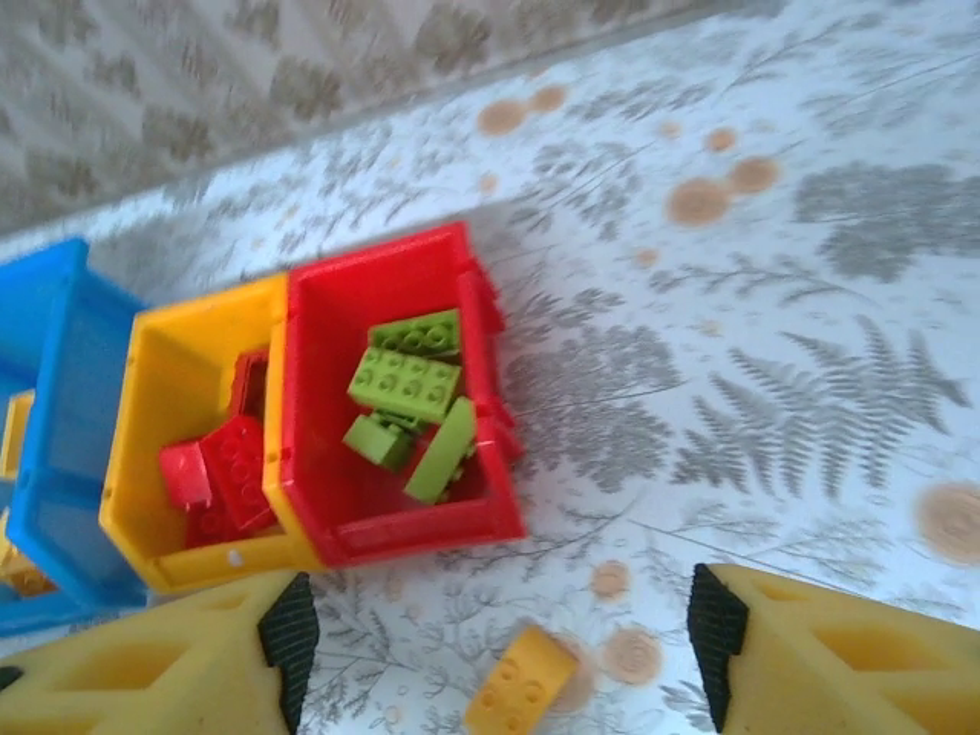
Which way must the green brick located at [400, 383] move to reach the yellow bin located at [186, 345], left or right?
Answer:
Left.
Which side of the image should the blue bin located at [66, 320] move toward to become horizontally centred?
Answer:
Right.
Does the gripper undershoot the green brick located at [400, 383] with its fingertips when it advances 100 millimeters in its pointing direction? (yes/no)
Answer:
Yes.
